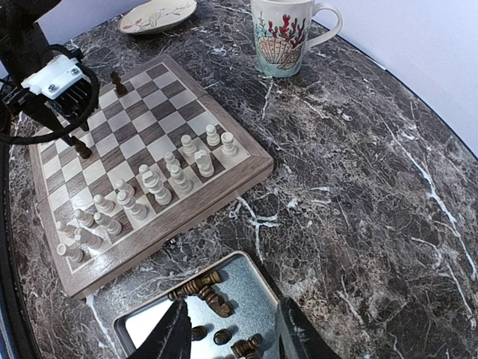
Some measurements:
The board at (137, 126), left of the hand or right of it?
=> Left.
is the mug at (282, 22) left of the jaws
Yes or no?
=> no
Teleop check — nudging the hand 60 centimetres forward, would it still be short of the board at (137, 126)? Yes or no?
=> no
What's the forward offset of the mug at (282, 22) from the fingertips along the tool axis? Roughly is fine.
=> 29 centimetres ahead.
